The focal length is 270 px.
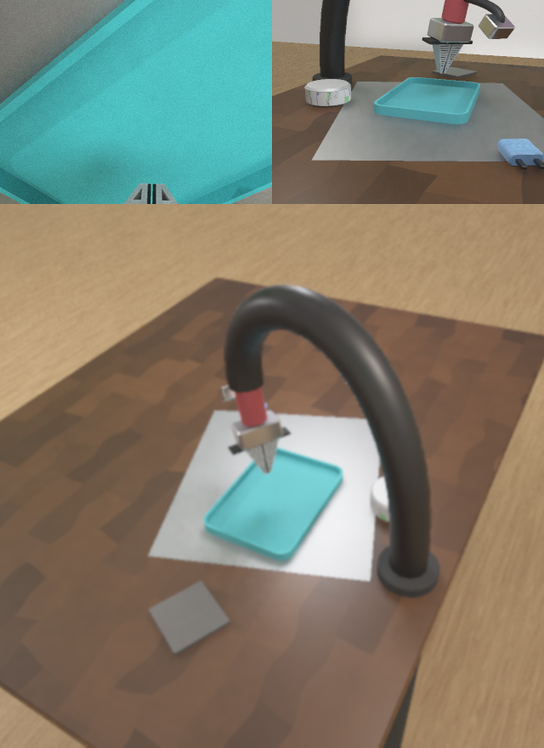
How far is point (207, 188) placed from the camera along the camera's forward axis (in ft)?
0.71

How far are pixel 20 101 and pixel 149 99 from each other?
0.07 meters

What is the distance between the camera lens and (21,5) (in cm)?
13.8

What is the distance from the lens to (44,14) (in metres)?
0.14

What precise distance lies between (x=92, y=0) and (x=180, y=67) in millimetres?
60

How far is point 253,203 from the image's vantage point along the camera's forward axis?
0.767 ft

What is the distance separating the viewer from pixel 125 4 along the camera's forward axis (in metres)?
0.13

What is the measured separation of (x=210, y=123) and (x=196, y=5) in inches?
3.12

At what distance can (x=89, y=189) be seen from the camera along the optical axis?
21.7cm

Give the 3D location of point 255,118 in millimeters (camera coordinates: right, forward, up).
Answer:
(79, 174, -11)

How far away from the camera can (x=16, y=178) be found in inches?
8.23

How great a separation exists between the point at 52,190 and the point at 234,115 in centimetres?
15.2

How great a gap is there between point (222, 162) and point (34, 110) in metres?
0.14

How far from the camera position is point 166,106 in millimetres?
169

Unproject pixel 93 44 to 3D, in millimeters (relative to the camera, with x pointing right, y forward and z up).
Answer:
(-21, 132, 28)

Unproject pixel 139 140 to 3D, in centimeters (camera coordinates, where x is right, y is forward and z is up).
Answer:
(0.3, 18.6, -2.7)

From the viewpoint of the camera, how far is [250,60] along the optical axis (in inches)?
5.90
